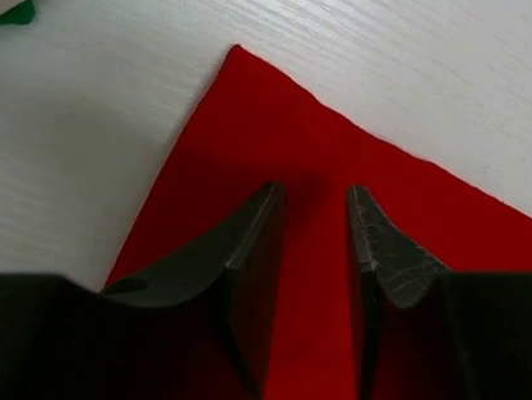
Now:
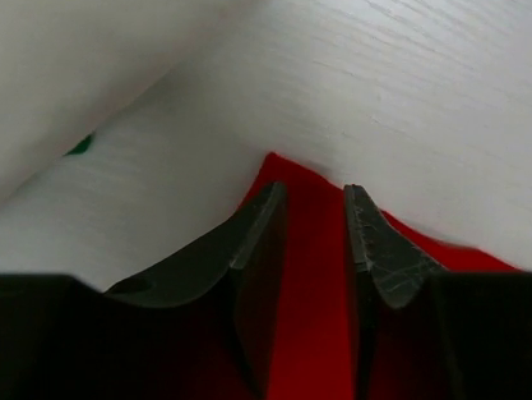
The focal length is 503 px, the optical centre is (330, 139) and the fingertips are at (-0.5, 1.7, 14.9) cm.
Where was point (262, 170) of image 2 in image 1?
[225, 64]
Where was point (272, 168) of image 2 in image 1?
[235, 61]
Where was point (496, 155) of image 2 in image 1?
[449, 67]
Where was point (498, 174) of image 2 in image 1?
[451, 87]
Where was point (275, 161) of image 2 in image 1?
[239, 55]
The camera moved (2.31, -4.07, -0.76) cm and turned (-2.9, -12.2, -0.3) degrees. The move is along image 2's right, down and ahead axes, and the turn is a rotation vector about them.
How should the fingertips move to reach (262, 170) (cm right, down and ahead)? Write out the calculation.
In image 1: (225, 64)
Lens distortion: small
Without the rotation = (225, 64) rotated by (2.9, 12.2, 0.3) degrees = (334, 39)
Shift in y = 39 − 170 = -131 px
Pixels from centre = 39 − 139 = -100 px
Depth = (focal length × move down − pixels from centre × move ahead) ÷ shift = (503 × (-4.07) − (-100) × (-0.76)) ÷ (-131) = (-2047.21 − 76) ÷ (-131) = -2123.21 ÷ (-131) = 16.2 cm
Right of the camera = (x − centre x) × depth ÷ focal length = (262 − 330) × 16.2 ÷ 503 = -2.2 cm
Down from the camera = (y − centre y) × depth ÷ focal length = (170 − 139) × 16.2 ÷ 503 = 1.0 cm
Offset = (right, down, depth) − fingertips = (-2.2, 1.0, 16.2) − (-0.5, 1.7, 14.9) = (-1.7, -0.7, 1.3) cm
Would closing now pinch that exact spot? maybe
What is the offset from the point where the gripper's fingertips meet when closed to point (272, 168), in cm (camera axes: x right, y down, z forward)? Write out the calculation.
In image 1: (235, 61)
Lens distortion: small
Without the rotation = (235, 61) rotated by (2.9, 12.2, 0.3) degrees = (343, 36)
Shift in y = 36 − 168 = -132 px
Pixels from centre = 36 − 139 = -103 px
Depth = (focal length × move down − pixels from centre × move ahead) ÷ shift = (503 × (-4.07) − (-103) × (-0.76)) ÷ (-132) = (-2047.21 − 78.28) ÷ (-132) = -2125.49 ÷ (-132) = 16.1 cm
Right of the camera = (x − centre x) × depth ÷ focal length = (272 − 330) × 16.1 ÷ 503 = -1.9 cm
Down from the camera = (y − centre y) × depth ÷ focal length = (168 − 139) × 16.1 ÷ 503 = 0.9 cm
Offset = (right, down, depth) − fingertips = (-1.9, 0.9, 16.1) − (-0.5, 1.7, 14.9) = (-1.4, -0.8, 1.2) cm
Would closing now pinch that exact spot? maybe
